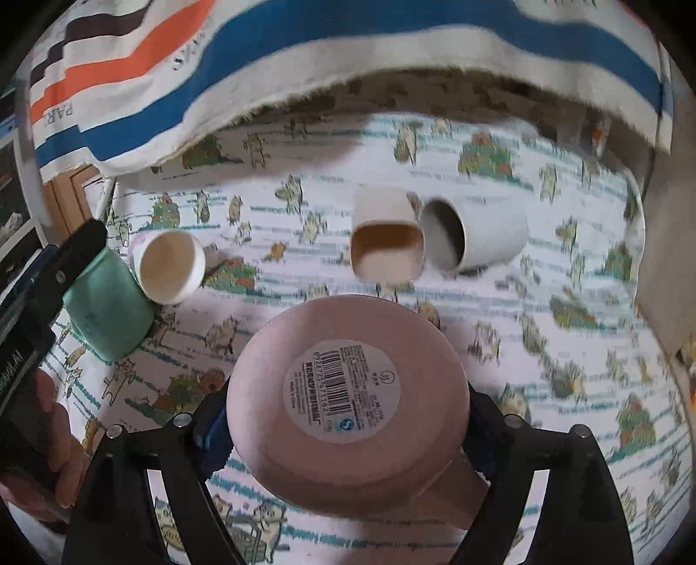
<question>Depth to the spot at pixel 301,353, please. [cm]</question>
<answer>9 centimetres</answer>
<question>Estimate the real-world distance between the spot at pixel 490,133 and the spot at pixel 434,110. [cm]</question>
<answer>10 centimetres</answer>
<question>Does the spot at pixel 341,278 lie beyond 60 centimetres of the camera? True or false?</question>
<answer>False</answer>
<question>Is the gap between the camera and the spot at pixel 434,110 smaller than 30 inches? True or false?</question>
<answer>True</answer>
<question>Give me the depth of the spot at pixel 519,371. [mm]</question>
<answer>179 millimetres</answer>
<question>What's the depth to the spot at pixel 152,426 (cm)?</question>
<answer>15 centimetres</answer>
